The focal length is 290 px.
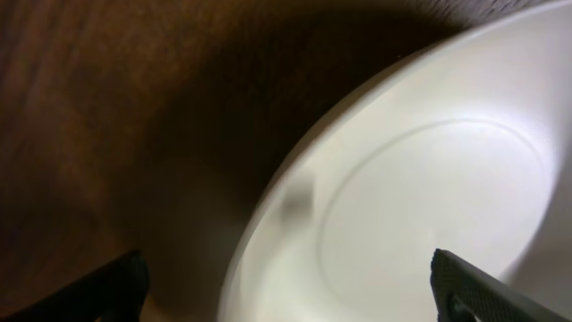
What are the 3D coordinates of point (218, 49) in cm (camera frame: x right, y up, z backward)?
(-2.2, 3.8, -9.8)

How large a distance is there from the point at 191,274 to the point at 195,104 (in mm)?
81

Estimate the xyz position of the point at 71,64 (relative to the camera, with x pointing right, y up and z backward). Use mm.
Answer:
(-70, 31, -95)

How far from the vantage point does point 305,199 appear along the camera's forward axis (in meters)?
0.122

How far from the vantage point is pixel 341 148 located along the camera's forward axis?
11.5 cm

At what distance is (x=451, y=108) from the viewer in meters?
0.116

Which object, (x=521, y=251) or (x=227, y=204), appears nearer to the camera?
(x=227, y=204)

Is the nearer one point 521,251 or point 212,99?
point 212,99

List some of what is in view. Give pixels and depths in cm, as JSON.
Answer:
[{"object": "large white bowl", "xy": [430, 180], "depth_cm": 12.8}]

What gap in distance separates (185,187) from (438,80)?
0.107 meters

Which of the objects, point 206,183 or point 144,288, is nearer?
point 144,288

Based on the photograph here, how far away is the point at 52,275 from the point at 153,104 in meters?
0.093

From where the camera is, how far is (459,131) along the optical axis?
0.120 meters

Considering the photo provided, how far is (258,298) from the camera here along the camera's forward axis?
0.459ft

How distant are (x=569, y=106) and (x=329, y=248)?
4.74 inches

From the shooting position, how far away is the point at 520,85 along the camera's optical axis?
0.377 ft

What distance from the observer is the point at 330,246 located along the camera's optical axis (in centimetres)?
13.6

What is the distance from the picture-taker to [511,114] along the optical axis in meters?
0.120
